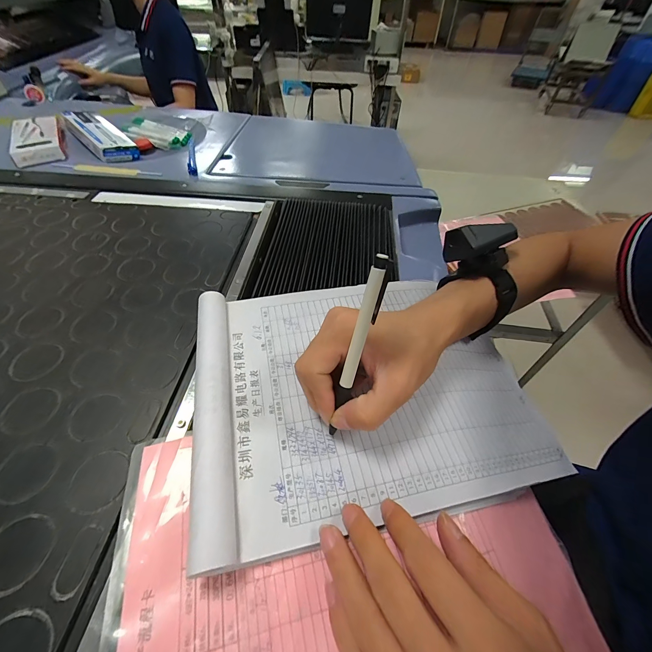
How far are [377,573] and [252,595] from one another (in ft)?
0.25

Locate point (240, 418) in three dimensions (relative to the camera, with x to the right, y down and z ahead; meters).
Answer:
(-0.065, 0.070, 0.237)

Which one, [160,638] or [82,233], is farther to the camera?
[82,233]

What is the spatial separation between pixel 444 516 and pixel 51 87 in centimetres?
192.7

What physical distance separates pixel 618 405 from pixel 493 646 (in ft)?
5.08

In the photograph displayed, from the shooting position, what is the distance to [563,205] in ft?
2.92

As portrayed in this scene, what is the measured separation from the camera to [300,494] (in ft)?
0.68

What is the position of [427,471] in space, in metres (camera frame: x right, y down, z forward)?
(0.072, 0.103, 0.219)

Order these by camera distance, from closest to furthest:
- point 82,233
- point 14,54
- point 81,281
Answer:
point 81,281 → point 82,233 → point 14,54

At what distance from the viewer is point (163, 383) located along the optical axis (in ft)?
0.89

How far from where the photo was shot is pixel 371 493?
21.0 centimetres

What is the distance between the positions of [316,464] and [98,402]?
189 millimetres

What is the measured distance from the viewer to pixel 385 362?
212 millimetres

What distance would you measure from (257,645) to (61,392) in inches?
9.45

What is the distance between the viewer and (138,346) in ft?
0.97

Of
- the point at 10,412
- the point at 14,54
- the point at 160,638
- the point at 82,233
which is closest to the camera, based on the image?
the point at 160,638

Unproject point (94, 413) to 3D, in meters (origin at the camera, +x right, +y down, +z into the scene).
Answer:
(-0.188, 0.071, 0.253)

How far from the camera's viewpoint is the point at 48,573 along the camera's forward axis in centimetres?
18.9

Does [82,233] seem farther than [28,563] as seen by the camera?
Yes

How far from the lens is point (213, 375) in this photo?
240 millimetres

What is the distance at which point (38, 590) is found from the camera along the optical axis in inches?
7.22

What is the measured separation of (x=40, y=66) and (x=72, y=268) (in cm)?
165.8
